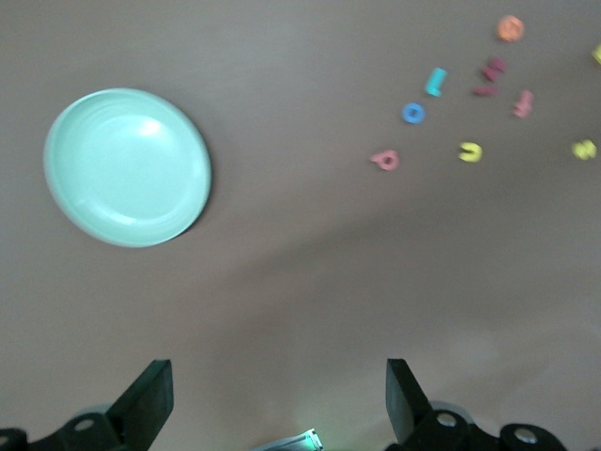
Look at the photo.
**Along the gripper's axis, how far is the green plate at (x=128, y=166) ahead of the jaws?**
About 32.2 cm along the axis.

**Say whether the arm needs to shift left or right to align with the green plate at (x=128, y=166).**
Left!

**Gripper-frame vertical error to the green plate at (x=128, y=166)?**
Shift 11.7 cm up.

